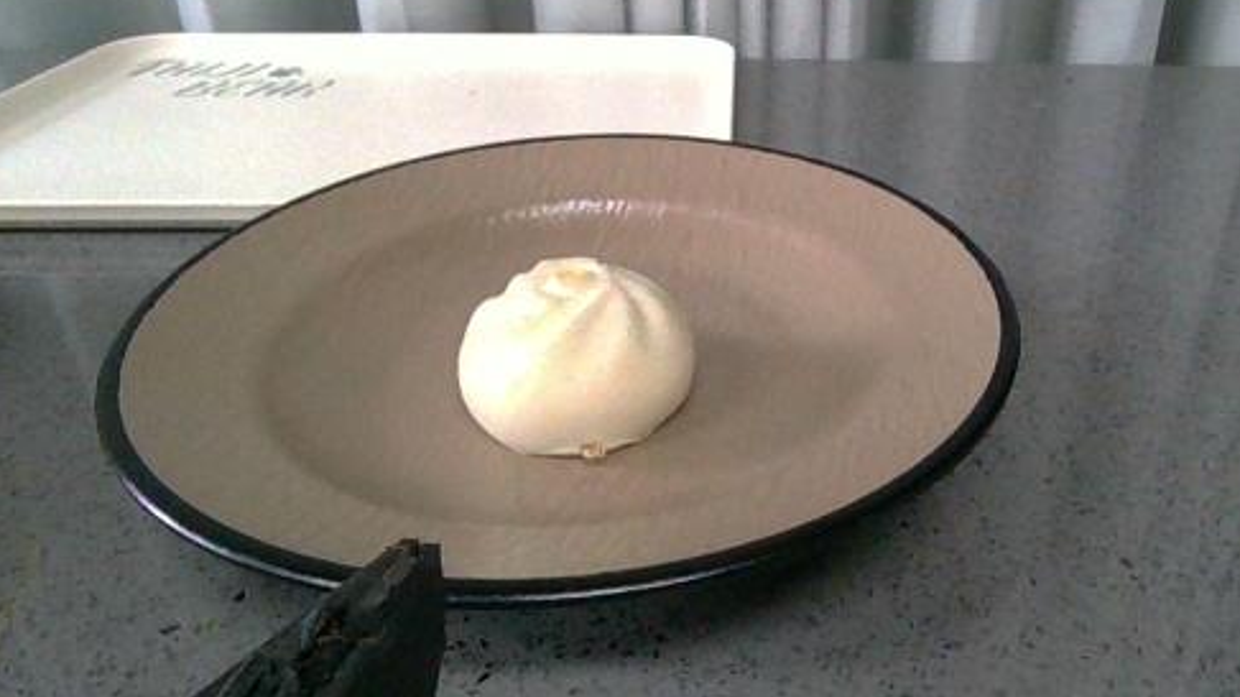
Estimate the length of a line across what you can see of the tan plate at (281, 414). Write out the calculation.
Actual span ~ 21.0 cm
Opposite edges: (98, 415), (1014, 323)
Apparent span = sqrt((1014 - 98)**2 + (415 - 323)**2) = 921 px
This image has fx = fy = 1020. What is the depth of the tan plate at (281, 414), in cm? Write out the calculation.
Depth = focal length * actual span / apparent span = 1020 * 21.0 / 921 = 23.3 cm
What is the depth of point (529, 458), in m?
0.258
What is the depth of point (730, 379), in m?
0.286
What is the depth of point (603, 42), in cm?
62.7
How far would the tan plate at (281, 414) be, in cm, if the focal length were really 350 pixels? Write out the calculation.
Depth = focal length * actual span / apparent span = 350 * 21.0 / 921 = 8.0 cm
